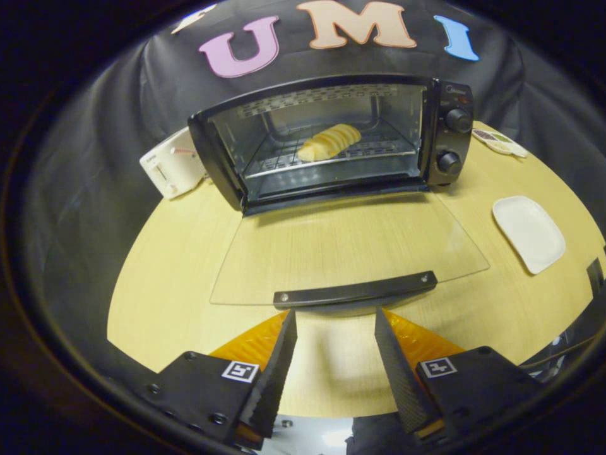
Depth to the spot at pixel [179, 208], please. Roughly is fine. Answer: Close to 38 cm.
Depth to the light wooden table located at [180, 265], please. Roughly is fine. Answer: Close to 27 cm.
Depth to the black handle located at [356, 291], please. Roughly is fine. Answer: Close to 16 cm.
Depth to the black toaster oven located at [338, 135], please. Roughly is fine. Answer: Close to 25 cm.
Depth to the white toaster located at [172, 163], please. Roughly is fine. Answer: Close to 36 cm.
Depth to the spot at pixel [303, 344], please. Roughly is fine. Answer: Close to 16 cm.
